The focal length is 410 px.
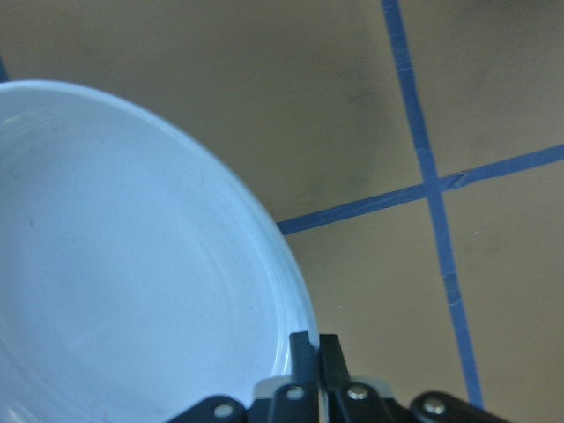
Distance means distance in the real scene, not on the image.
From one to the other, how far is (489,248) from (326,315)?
11.9cm

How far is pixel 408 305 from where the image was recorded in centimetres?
28.4

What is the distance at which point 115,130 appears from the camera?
173mm

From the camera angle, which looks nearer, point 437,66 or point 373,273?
point 437,66

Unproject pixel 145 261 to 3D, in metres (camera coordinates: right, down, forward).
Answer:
(-0.068, 0.025, 0.196)

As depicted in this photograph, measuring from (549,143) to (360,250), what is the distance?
0.138 meters

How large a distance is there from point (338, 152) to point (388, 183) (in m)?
0.038

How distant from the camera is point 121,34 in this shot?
247 millimetres

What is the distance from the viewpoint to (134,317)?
209mm

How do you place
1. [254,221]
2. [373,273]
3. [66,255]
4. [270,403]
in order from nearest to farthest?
[270,403] → [254,221] → [66,255] → [373,273]

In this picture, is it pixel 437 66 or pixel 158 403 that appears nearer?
pixel 158 403

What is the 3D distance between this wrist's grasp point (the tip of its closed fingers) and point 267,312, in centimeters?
2.7

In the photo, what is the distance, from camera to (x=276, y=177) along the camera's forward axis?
266 millimetres

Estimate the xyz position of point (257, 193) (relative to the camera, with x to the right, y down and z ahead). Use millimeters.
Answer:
(-19, -10, 267)

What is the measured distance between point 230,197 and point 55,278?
0.106m

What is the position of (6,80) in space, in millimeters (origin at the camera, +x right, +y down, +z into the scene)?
(-176, -80, 253)

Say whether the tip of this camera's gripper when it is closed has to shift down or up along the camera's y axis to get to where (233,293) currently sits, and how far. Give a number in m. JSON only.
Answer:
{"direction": "up", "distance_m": 0.024}

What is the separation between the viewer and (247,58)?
9.83 inches

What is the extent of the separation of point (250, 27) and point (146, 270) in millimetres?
155

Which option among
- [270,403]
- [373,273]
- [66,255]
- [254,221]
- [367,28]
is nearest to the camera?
[270,403]

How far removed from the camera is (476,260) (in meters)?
0.276

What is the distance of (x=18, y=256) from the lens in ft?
0.641

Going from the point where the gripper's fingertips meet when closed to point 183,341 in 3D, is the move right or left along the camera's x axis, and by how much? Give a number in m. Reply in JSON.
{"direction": "left", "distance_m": 0.061}

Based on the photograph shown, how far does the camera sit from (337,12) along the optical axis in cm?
24.3

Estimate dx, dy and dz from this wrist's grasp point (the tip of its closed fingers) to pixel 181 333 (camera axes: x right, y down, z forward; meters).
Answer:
(-0.062, 0.001, 0.039)

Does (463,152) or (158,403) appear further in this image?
(463,152)

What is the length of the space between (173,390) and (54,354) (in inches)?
2.55
